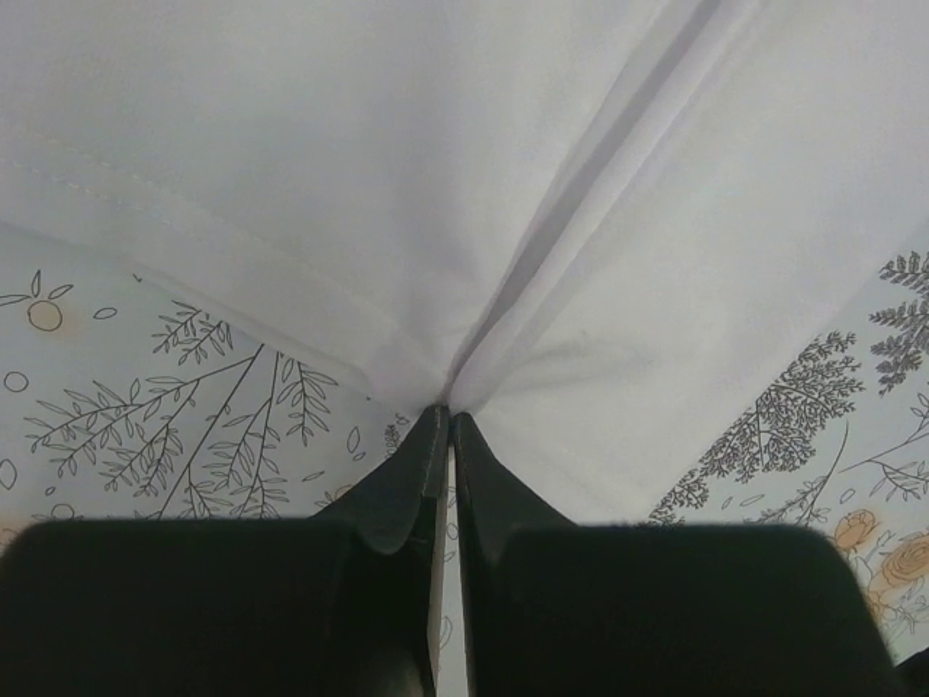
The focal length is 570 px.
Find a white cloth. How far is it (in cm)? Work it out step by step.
Location: (569, 218)
Edge pixels: (124, 259), (883, 259)
Span in pixels = 883 - 124 = 759 px
Real span ≈ 20.9 cm
Distance from the camera = focal length · real span / span in pixels = 570 · 20.9 / 759 = 15.7 cm
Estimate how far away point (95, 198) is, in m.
0.13
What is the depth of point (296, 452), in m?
0.17
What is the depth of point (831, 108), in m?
0.14
